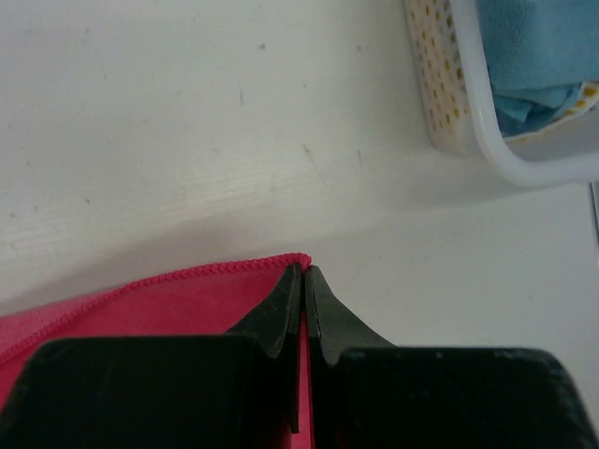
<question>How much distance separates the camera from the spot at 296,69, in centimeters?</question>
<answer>27 centimeters</answer>
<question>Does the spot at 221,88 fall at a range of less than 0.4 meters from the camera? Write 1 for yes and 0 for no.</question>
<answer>1</answer>
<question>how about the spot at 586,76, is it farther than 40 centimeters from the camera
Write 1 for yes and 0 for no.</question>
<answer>0</answer>
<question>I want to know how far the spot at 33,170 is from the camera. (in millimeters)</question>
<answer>230 millimeters</answer>
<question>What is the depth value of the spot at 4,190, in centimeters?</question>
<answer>23 centimeters</answer>
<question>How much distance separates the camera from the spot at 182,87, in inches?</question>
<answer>10 inches</answer>
